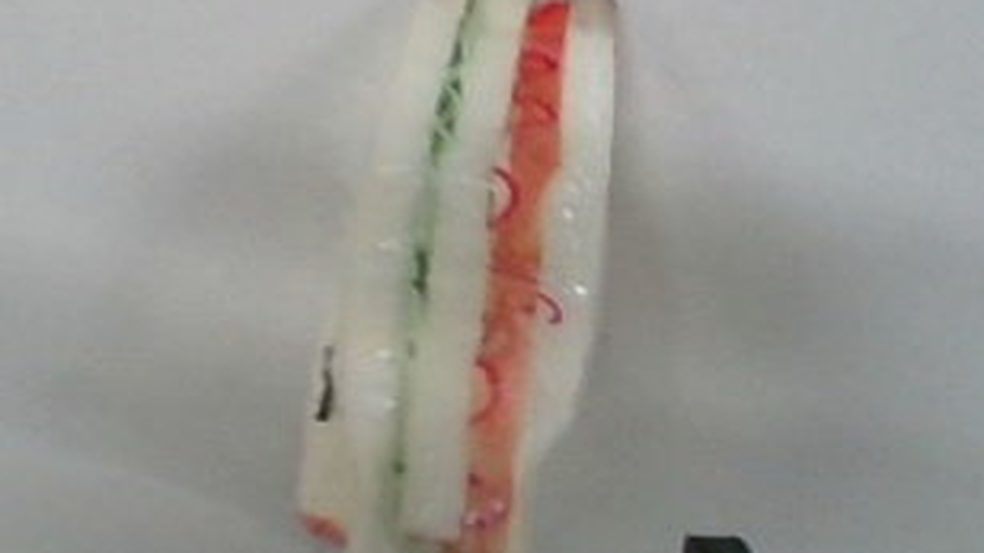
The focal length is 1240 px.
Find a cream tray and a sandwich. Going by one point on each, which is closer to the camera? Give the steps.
Cream tray: pixel (30, 177), depth ≈ 31.8 cm
Sandwich: pixel (458, 337), depth ≈ 23.9 cm
Compare the depths: 23.9 < 31.8
Answer: sandwich
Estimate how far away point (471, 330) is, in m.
0.239
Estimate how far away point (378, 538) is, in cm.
23.0
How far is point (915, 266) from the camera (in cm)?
31.3
